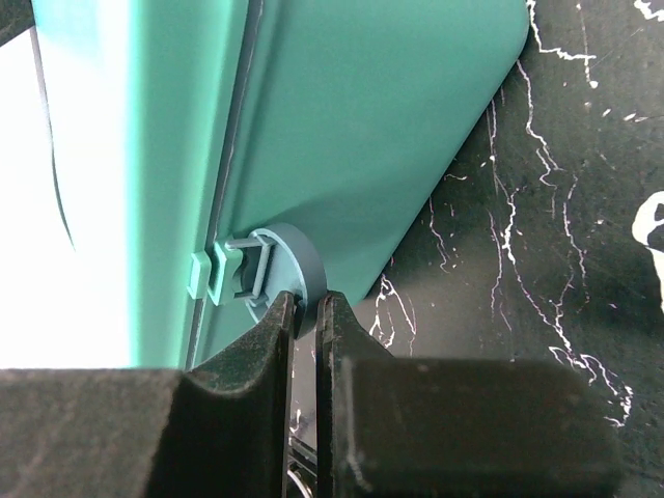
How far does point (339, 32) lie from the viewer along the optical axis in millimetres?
116

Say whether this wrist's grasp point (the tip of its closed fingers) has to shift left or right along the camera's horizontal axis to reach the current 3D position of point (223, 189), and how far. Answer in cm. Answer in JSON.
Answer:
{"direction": "left", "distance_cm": 2.7}

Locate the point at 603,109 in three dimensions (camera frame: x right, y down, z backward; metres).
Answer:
(0.100, -0.053, -0.149)

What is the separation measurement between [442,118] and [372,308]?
0.144 meters

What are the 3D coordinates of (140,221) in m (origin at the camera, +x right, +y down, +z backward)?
(-0.059, -0.010, -0.124)

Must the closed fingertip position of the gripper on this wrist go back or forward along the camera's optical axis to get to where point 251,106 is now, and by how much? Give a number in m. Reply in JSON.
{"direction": "back", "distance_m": 0.034}

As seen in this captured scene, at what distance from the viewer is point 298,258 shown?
0.139 m

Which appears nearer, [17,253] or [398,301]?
[398,301]

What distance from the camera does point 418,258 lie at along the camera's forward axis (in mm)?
235

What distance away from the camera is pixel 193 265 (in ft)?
0.475

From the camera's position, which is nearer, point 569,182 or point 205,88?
point 205,88

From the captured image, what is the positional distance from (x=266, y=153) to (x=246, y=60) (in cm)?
3.1

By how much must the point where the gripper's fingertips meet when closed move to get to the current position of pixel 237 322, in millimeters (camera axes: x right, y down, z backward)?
(-37, 16, -42)

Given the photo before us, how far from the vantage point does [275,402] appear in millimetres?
83

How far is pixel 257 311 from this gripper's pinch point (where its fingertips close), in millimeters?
26

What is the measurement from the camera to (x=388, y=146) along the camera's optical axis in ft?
0.538

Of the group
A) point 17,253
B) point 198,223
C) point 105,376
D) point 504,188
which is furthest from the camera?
point 17,253

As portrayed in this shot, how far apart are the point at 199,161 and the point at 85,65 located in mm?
47

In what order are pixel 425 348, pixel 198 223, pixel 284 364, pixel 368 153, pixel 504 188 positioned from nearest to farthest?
pixel 284 364
pixel 198 223
pixel 368 153
pixel 504 188
pixel 425 348

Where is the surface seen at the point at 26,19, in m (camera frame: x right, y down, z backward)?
(-0.127, -0.097, -0.168)

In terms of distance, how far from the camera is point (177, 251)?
13.9 cm

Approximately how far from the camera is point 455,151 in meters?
0.195

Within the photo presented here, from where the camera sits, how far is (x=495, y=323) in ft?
0.670

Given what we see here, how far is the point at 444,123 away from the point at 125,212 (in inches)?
5.05

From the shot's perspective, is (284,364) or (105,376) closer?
(105,376)

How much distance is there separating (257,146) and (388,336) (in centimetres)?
17.9
